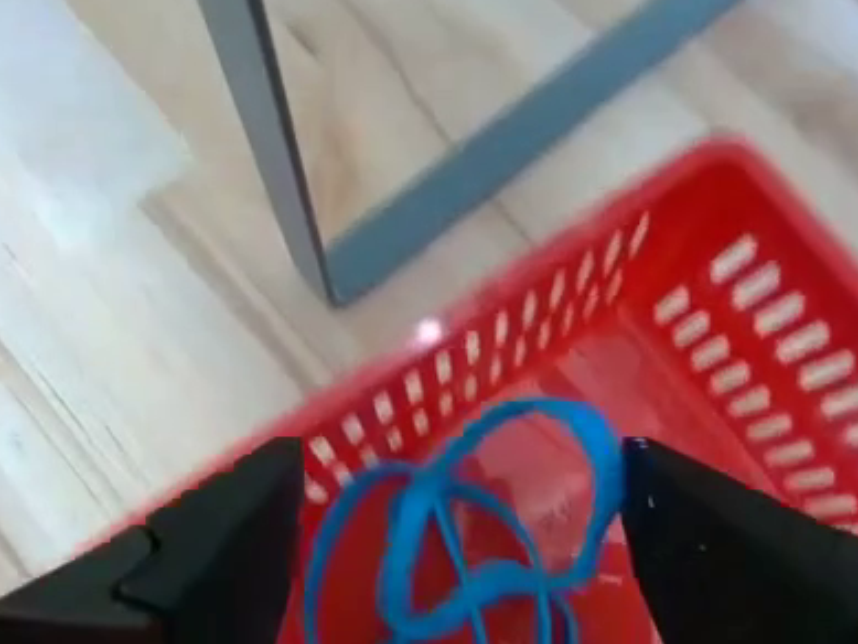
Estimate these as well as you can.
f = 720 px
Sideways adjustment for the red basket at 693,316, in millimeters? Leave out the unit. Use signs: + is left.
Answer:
-59
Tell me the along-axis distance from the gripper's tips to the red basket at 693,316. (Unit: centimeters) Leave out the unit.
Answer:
6.1
